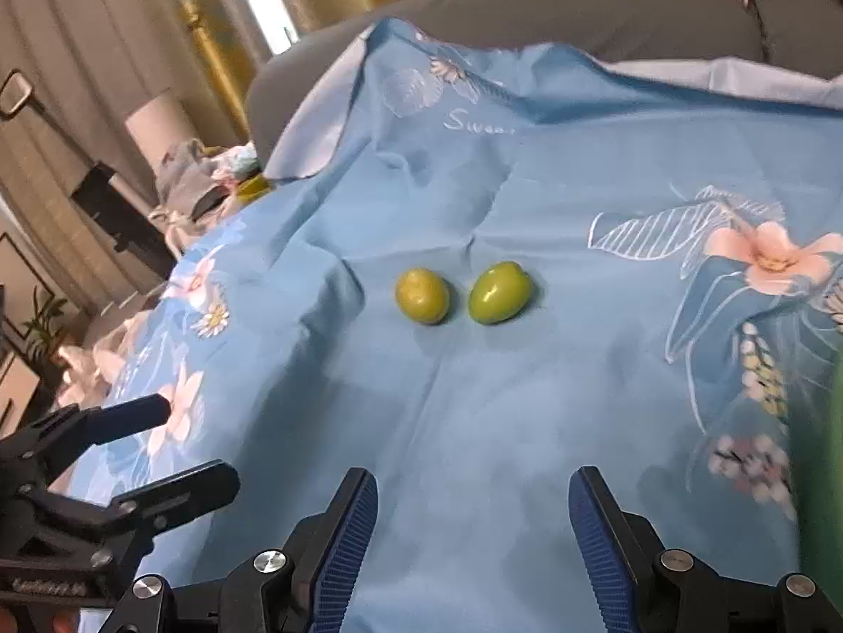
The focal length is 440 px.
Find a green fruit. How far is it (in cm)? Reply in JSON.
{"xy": [500, 293], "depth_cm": 27.0}
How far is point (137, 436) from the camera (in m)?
0.318
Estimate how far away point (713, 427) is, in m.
0.185
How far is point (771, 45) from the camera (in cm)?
34.3
